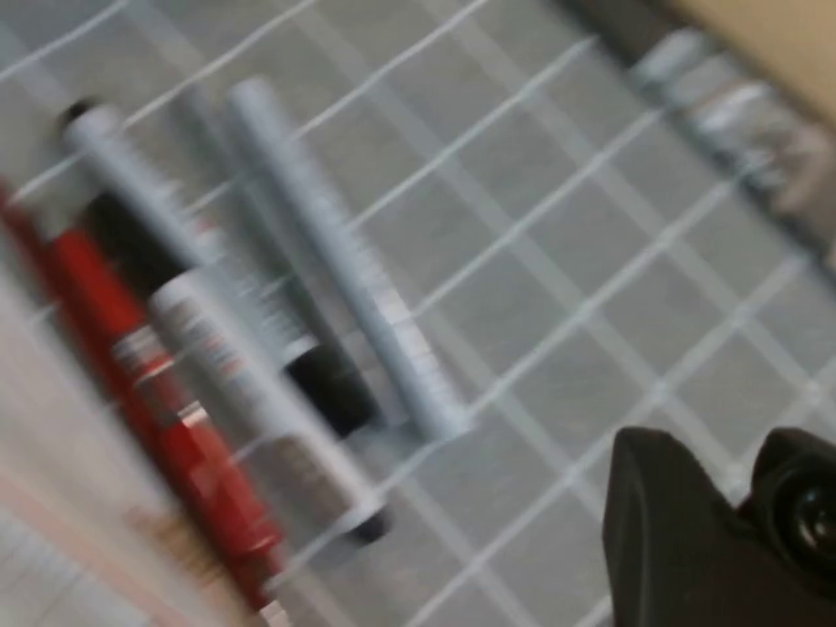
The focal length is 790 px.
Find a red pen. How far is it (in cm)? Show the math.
Position in the image: (123, 346)
Opposite edges: (126, 419), (181, 384)
Span in the image = sqrt((181 - 126)^2 + (419 - 384)^2) = 65 px
Actual span: about 2.1 cm
Distance = focal length * actual span / span in the image = 790 * 2.1 / 65 = 25.5 cm
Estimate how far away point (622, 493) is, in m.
0.112
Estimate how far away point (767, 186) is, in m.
0.320
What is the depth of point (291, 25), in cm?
30.3
